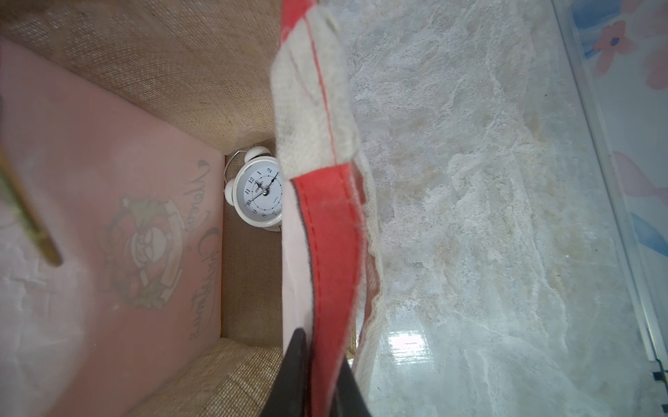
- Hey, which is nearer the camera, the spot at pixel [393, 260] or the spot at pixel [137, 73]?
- the spot at pixel [137, 73]
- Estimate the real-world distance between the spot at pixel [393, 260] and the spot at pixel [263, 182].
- about 7.2 inches
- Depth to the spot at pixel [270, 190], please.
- about 10.9 inches
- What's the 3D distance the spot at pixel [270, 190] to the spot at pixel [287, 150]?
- about 7.7 inches
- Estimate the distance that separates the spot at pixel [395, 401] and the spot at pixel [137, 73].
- about 15.3 inches
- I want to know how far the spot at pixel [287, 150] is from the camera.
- about 3.4 inches
